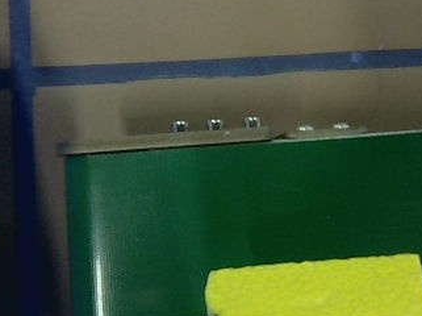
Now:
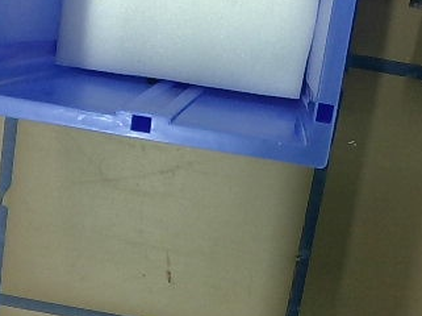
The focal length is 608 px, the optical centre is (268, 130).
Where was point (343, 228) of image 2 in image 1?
out of view
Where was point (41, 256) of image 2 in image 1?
out of view
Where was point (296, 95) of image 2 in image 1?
out of view
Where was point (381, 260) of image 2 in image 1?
out of view
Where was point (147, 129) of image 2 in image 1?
out of view
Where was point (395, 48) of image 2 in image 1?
out of view
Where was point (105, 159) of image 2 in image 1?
out of view
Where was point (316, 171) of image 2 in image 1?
out of view
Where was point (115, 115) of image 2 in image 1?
out of view
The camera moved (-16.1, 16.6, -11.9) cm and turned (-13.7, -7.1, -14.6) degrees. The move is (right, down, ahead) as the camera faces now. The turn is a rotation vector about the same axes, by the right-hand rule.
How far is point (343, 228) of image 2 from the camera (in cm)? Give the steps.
Match in image 1: out of view, so can't triangulate
Estimated depth ≈ 47.7 cm
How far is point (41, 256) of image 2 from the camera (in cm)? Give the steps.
Match in image 1: out of view, so can't triangulate
Estimated depth ≈ 49.0 cm
